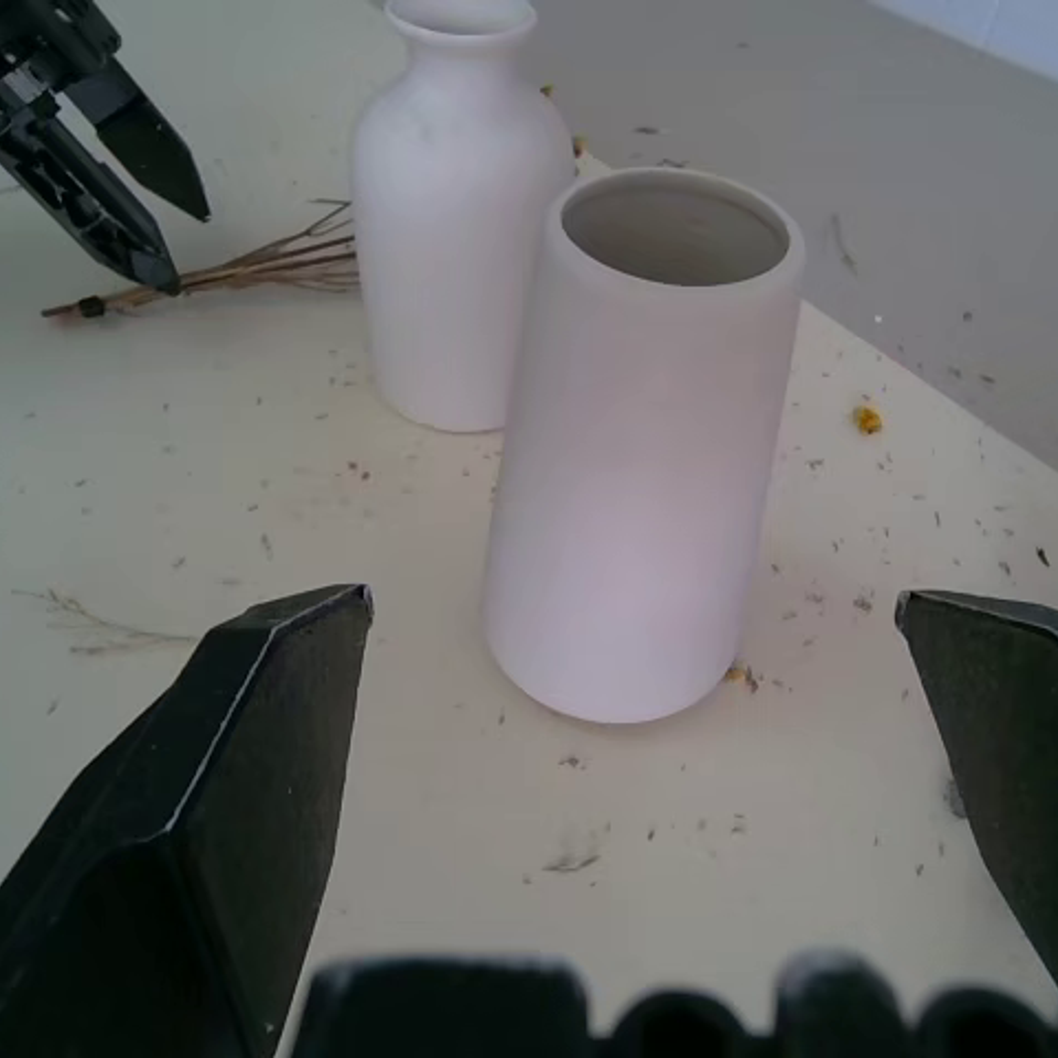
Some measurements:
lens-to-cylinder vase distance	19.9 centimeters
width (the cylinder vase)	6.6 centimeters
the cylinder vase maximum length	15.3 centimeters
